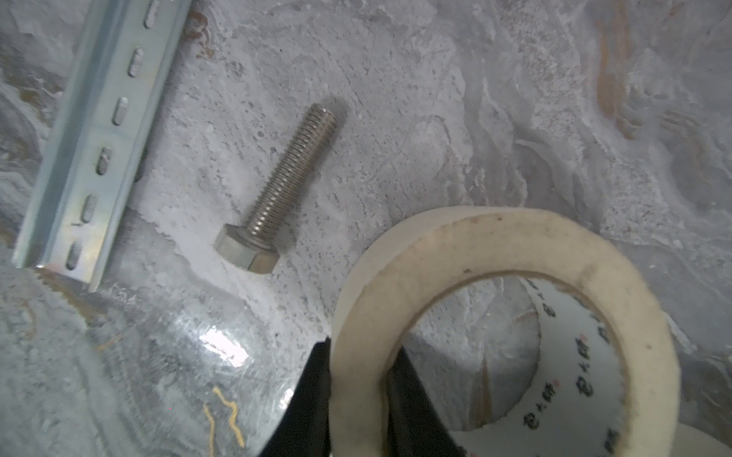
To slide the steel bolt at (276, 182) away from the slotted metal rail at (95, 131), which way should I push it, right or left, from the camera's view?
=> Right
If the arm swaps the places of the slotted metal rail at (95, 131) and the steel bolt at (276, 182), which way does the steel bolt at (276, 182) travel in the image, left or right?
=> Left
